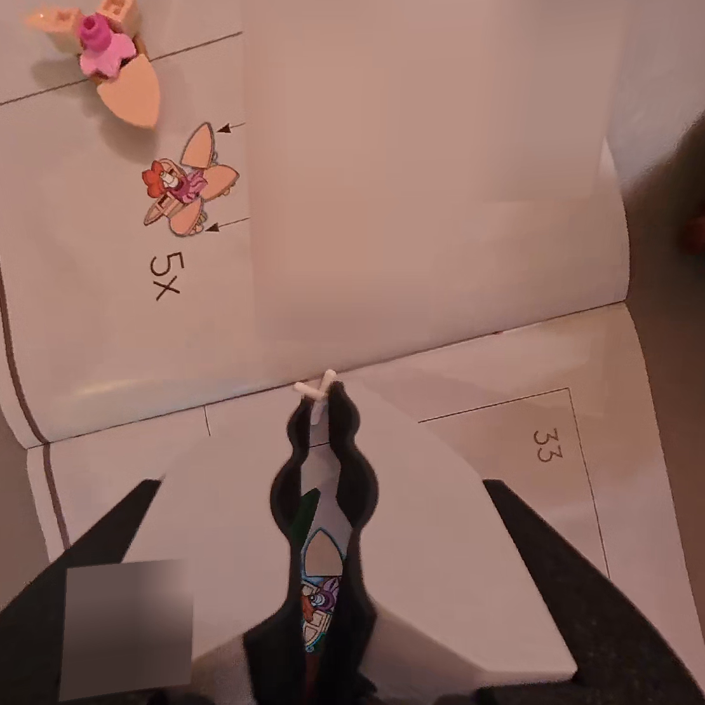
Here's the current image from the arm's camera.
Measured from the camera, point 327,371 is 144 millimeters away.
The difference in camera distance, point 556,491 minus point 639,688, is 82 millimeters.
Straight-line distance, point 7,213 to point 639,688: 186 millimeters.
The actual distance between point 470,275 and point 556,491 is close to 64 millimeters.
